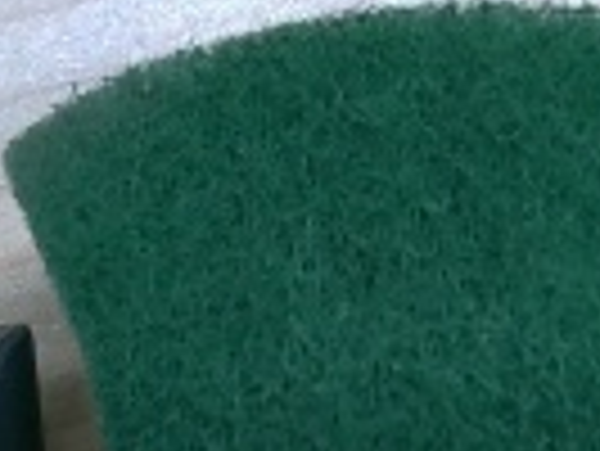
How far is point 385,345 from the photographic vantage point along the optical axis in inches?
3.02

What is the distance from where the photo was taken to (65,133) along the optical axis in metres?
0.082

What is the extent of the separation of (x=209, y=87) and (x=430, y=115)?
0.018m

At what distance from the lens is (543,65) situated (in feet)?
0.268

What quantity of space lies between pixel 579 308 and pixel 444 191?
14 mm

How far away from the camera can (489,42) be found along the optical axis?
0.270ft

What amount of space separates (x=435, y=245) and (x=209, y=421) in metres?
0.023

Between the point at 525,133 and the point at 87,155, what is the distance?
0.117 feet

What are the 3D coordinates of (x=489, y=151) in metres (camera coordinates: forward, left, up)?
(0.080, -0.015, 0.006)

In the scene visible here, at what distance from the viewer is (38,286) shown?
0.106m

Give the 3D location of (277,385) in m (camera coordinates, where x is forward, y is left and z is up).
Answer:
(0.076, 0.002, -0.013)

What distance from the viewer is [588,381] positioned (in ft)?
0.249

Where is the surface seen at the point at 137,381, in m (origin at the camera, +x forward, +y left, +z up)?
(0.077, 0.013, -0.012)

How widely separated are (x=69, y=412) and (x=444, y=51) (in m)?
0.055

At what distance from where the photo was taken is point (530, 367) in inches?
3.00

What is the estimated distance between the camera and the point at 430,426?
0.075 m

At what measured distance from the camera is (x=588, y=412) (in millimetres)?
76
